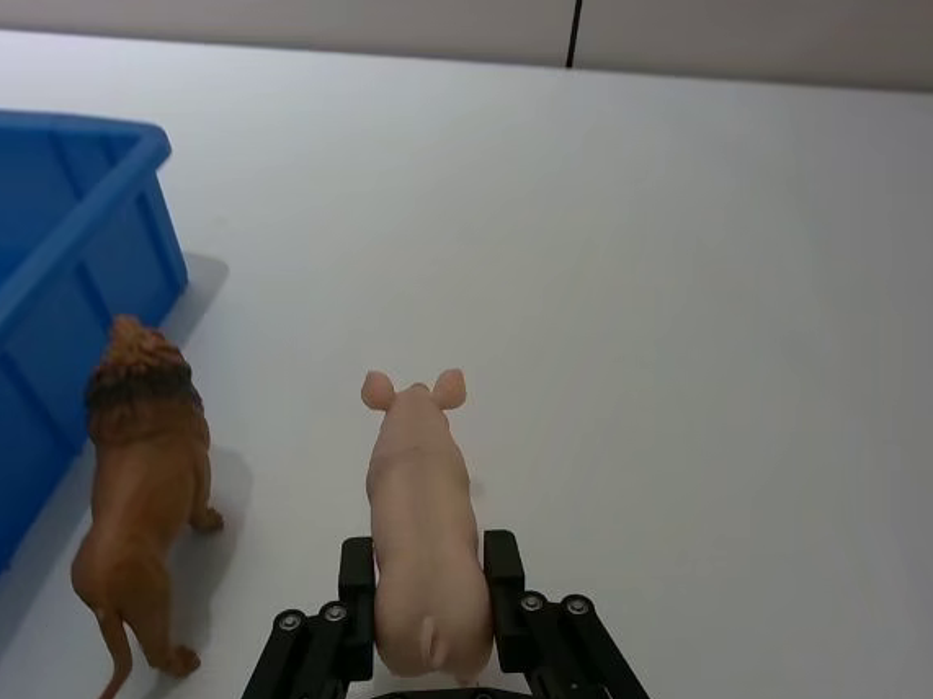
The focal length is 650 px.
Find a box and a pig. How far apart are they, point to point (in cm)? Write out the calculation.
Box: at (30, 350), depth ~ 20.7 cm
Pig: at (417, 492), depth ~ 16.4 cm
Gap in the image plane ~ 13.1 cm
Depth gap = 20.7 - 16.4 = 4.3 cm
Distance = sqrt(gap in the image plane**2 + depth gap**2) = sqrt(13.1**2 + 4.3**2) = 13.8 cm
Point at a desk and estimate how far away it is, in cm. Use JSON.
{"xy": [691, 294], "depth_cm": 29.3}
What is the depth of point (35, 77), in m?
0.444
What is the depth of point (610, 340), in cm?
27.7
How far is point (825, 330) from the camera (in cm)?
27.6
